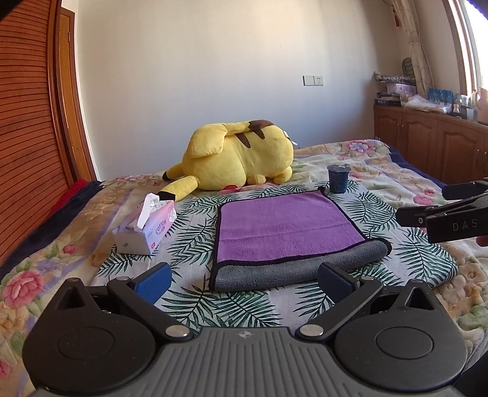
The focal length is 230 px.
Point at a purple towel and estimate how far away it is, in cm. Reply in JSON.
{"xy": [275, 228], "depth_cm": 45.5}
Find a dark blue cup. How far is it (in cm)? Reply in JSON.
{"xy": [338, 173], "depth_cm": 55.8}
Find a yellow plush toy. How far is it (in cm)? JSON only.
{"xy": [232, 153], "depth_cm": 71.4}
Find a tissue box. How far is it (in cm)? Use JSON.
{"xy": [143, 242], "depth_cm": 40.4}
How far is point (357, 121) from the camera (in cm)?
167.2
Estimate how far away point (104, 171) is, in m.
1.679
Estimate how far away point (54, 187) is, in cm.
62.5
